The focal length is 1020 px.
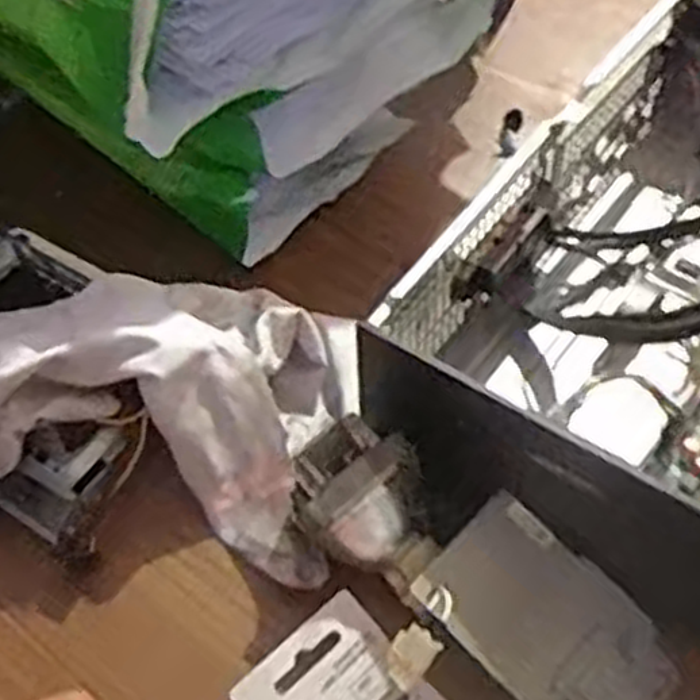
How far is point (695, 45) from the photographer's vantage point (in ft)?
2.06

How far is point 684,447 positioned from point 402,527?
0.15 metres

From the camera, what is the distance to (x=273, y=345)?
1.691 feet

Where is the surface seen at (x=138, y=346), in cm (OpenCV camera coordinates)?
(-9.8, -0.2, 47.1)

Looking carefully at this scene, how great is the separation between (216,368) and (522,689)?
0.648 ft

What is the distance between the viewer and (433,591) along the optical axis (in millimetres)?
435

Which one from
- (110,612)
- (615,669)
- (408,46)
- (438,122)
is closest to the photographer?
(615,669)

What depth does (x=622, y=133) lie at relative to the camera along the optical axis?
641 mm

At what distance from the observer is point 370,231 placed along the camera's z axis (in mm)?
647

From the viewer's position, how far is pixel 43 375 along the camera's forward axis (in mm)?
468

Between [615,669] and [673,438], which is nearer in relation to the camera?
[615,669]

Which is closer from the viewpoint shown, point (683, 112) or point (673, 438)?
point (673, 438)

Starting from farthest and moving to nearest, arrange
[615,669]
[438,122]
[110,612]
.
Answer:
[438,122], [110,612], [615,669]

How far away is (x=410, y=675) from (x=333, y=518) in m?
0.07

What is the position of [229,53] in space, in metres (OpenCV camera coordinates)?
(-0.063, -0.155, 0.530)

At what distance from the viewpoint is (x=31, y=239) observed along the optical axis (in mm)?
540

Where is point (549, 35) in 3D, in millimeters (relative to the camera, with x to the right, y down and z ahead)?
(148, -234, 772)

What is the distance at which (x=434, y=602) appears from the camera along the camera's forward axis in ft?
1.42

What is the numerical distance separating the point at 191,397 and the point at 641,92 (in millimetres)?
347

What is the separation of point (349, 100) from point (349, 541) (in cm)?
26.6

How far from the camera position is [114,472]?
500 millimetres

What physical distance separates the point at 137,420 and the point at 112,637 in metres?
0.10

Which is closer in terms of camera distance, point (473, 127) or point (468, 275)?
point (468, 275)
